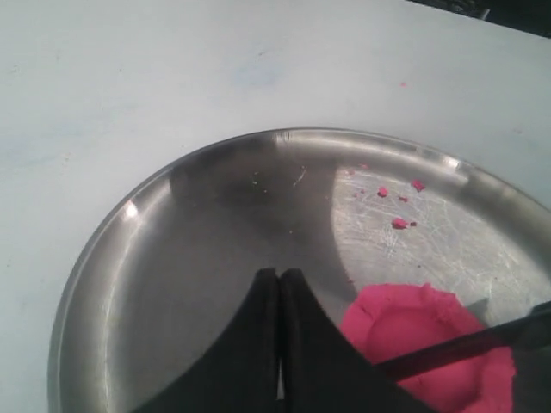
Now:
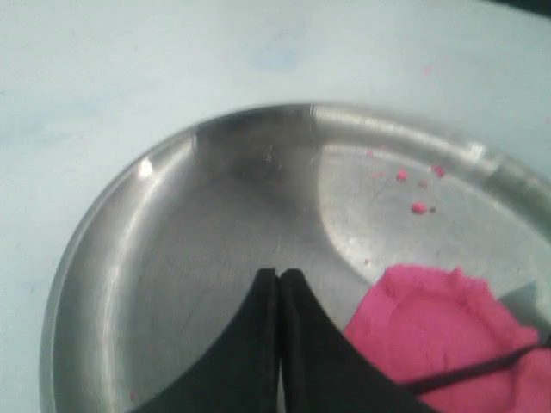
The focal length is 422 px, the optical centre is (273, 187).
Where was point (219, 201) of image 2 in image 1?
[209, 229]
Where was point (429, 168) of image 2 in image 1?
[409, 183]
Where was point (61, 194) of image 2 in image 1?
[60, 231]
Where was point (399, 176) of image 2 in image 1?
[380, 193]
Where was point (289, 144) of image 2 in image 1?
[274, 169]
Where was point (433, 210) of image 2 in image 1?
[414, 224]
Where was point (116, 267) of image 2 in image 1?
[113, 300]
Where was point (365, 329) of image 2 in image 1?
hidden
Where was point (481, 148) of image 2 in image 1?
[456, 163]
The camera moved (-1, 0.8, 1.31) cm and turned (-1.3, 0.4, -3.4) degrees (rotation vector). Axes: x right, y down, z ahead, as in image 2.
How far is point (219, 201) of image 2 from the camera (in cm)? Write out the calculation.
Match in image 1: (209, 229)
Lens distortion: small
Without the rotation = (209, 229) rotated by (1.3, -0.4, 3.4) degrees = (204, 215)
Parallax in x = 204 − 219 = -15 px
Pixels from centre = 204 − 273 = -69 px
Depth = (focal length × move right − pixels from centre × move ahead) / parallax = (422 × (-1) − (-69) × 1.31) / (-15) = (-422 − (-90.39)) / (-15) = -331.61 / (-15) = 22.1 cm
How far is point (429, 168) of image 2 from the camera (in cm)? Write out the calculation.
Match in image 1: (409, 183)
Lens distortion: small
Without the rotation = (409, 183) rotated by (1.3, -0.4, 3.4) degrees = (406, 181)
Parallax in x = 406 − 429 = -23 px
Pixels from centre = 406 − 273 = 133 px
Depth = (focal length × move right − pixels from centre × move ahead) / parallax = (422 × (-1) − 133 × 1.31) / (-23) = (-422 − 174.23) / (-23) = -596.23 / (-23) = 25.9 cm
